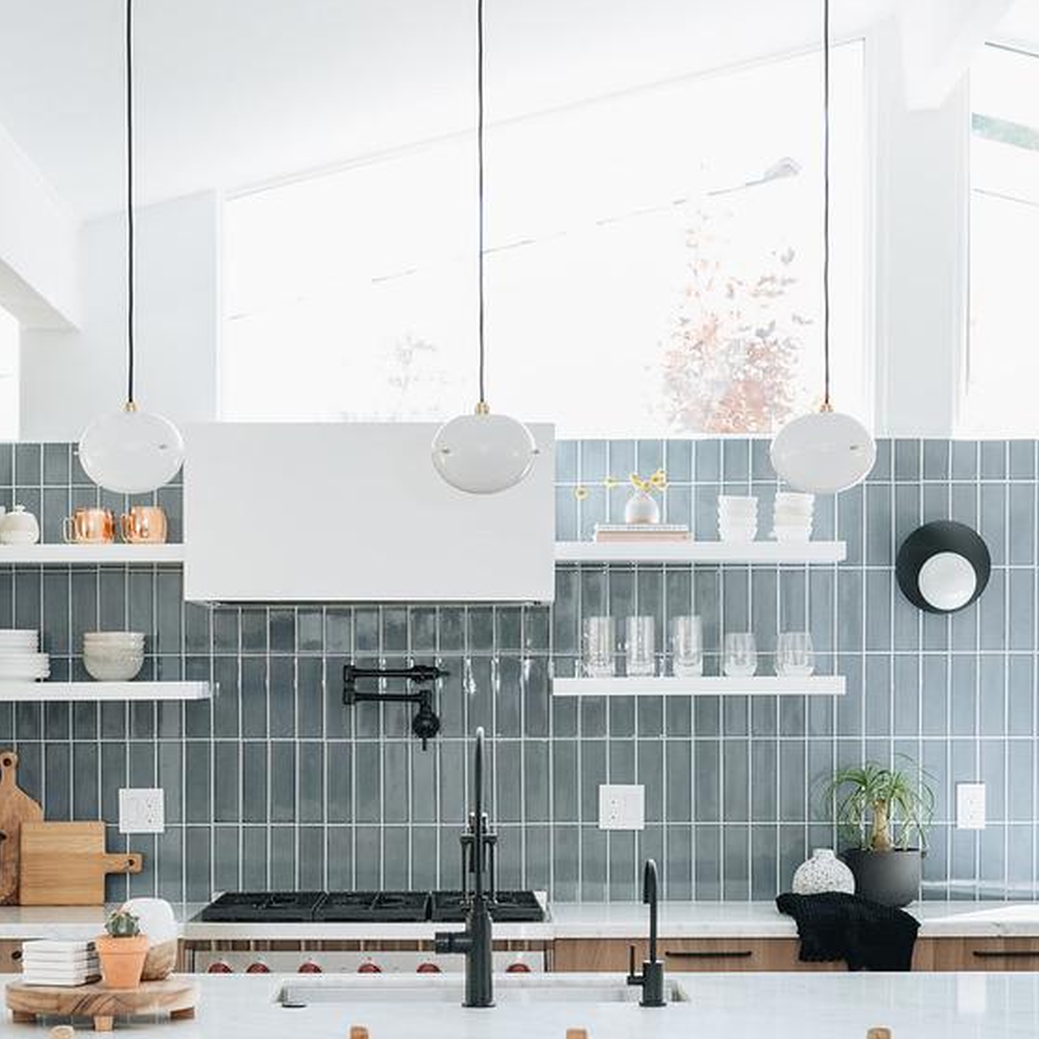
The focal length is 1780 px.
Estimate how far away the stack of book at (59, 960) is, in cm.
307.6
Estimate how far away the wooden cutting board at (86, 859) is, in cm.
528.1
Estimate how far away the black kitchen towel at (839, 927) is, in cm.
475.4
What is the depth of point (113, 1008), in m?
3.020
